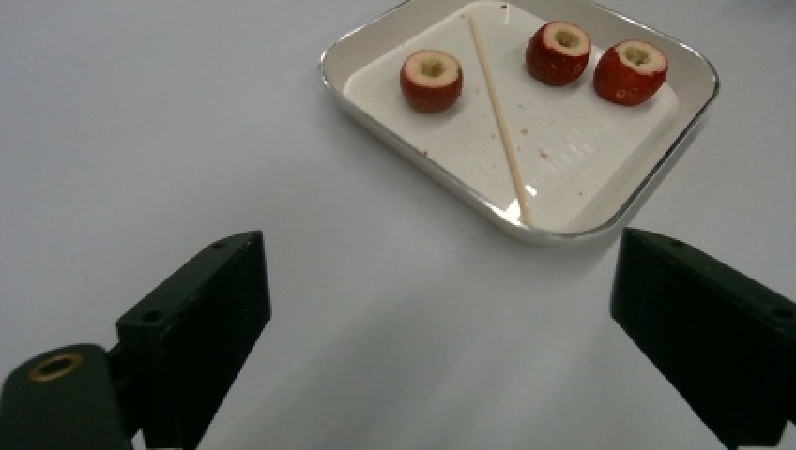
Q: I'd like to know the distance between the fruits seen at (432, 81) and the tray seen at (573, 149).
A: About 7.1 centimetres
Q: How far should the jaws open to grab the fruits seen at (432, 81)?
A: About 2.8 centimetres
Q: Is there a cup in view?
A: No, there isn't.
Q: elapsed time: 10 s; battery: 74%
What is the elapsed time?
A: 10 s
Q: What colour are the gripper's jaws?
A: The gripper's jaws are black.
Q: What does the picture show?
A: A gripper's dark jaws are in front of a shallow tray holding three cored red fruits and a thin wooden stick on a pale surface.
